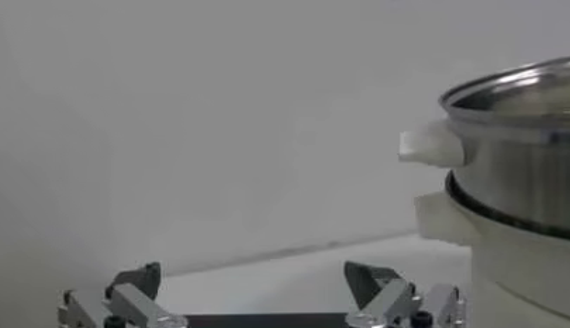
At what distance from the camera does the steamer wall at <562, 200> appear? 26.8 cm
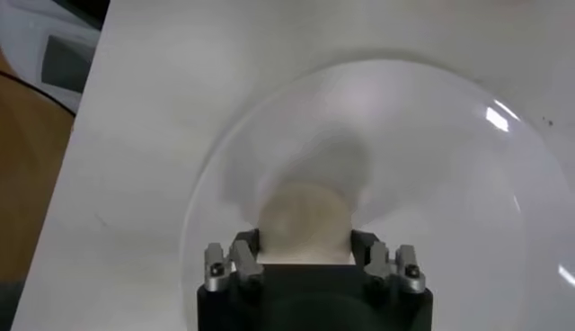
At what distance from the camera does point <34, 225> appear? 99.0 cm
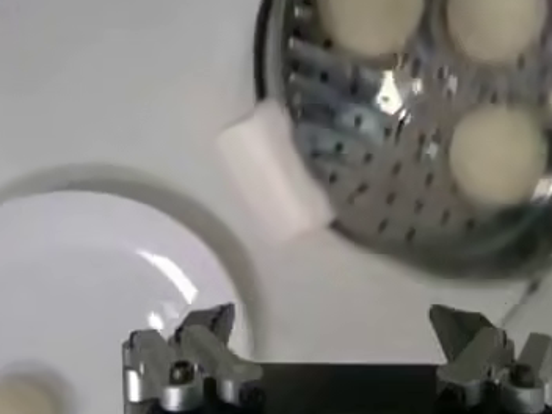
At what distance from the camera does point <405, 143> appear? 39.3 cm
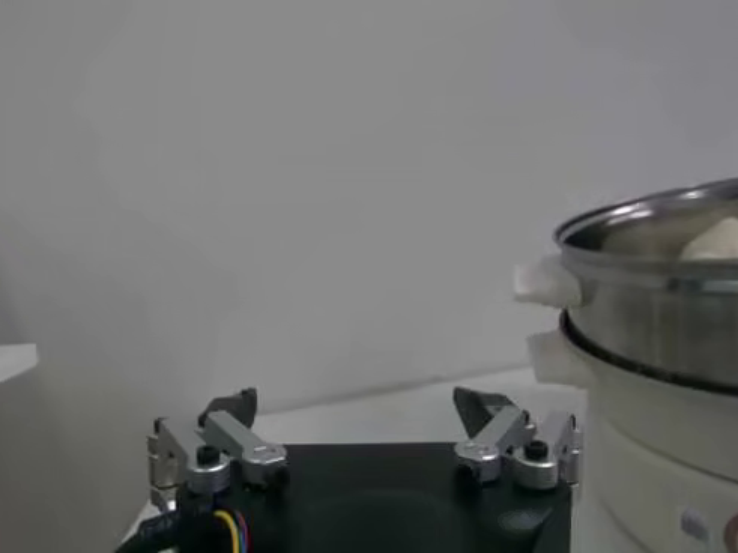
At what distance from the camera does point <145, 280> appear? 65.0 cm
